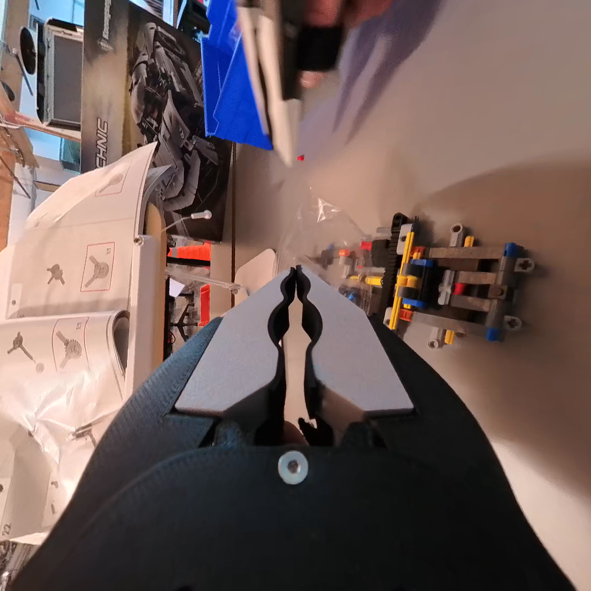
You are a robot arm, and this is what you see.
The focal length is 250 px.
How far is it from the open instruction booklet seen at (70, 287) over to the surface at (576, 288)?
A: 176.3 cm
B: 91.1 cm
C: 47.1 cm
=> C: 47.1 cm
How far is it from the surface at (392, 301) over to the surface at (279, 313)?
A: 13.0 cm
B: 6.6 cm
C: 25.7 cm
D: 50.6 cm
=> A: 13.0 cm
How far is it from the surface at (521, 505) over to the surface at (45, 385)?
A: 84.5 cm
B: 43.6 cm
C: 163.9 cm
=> B: 43.6 cm
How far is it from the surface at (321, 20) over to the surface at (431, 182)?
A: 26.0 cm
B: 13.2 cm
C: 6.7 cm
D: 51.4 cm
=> B: 13.2 cm
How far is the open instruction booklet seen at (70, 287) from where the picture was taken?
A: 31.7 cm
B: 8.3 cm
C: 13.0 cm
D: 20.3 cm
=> A: 31.7 cm
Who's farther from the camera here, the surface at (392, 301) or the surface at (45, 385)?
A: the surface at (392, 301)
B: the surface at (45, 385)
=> B: the surface at (45, 385)
